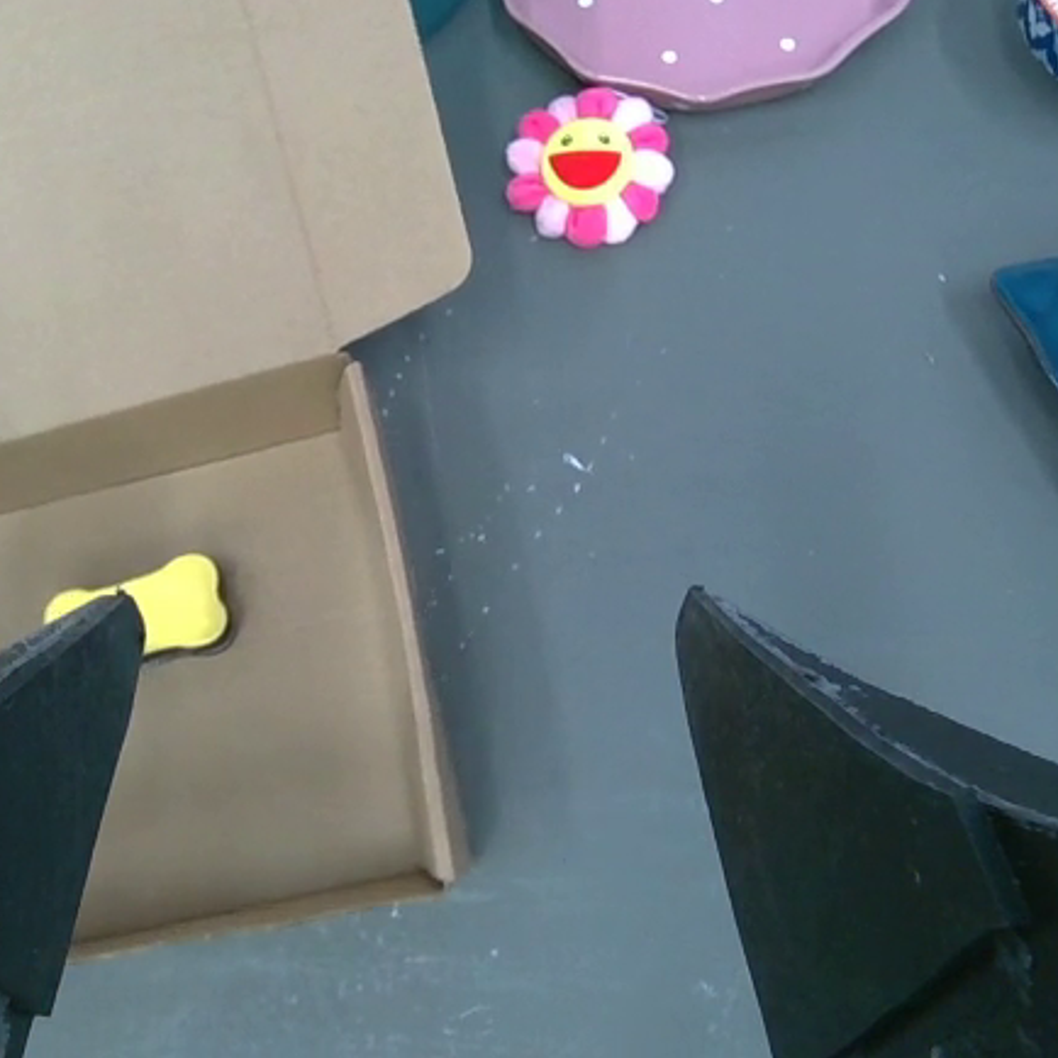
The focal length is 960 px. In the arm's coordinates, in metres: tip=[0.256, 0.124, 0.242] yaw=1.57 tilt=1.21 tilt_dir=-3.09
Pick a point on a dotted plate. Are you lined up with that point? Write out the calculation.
Dotted plate: pixel (725, 1)
Spot straight below the gripper: (499, 736)
Gap right in the image ≈ 0.113 m
Gap up in the image ≈ 0.321 m
Image right, in the arm's axes = (cos(yaw), sin(yaw)) = (cos(1.57), sin(1.57)) = (0.001, 1.000)
Image up, in the arm's axes = (-sin(yaw), cos(yaw)) = (-1.000, 0.001)
Move = gap right × image right + gap up × image up = 0.113 × (0.001, 1.000) + 0.321 × (-1.000, 0.001) = (-0.321, 0.113) m
Goal = tip + move = (0.256, 0.124) + (-0.321, 0.113) = (-0.065, 0.237) m
Distance to move = √((-0.321)² + 0.113²) = 0.340 m
Lined up (within 0.02 m)? 0.340 ≥ 0.02, so no
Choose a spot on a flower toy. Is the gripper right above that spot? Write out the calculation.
Flower toy: pixel (591, 166)
Spot straight below the gripper: (499, 736)
Gap right in the image ≈ 0.047 m
Gap up in the image ≈ 0.233 m
Image right, in the arm's axes = (cos(yaw), sin(yaw)) = (cos(1.57), sin(1.57)) = (0.001, 1.000)
Image up, in the arm's axes = (-sin(yaw), cos(yaw)) = (-1.000, 0.001)
Move = gap right × image right + gap up × image up = 0.047 × (0.001, 1.000) + 0.233 × (-1.000, 0.001) = (-0.233, 0.047) m
Goal = tip + move = (0.256, 0.124) + (-0.233, 0.047) = (0.023, 0.171) m
Distance to move = √((-0.233)² + 0.047²) = 0.238 m
Lined up (within 0.02 m)? 0.238 ≥ 0.02, so no
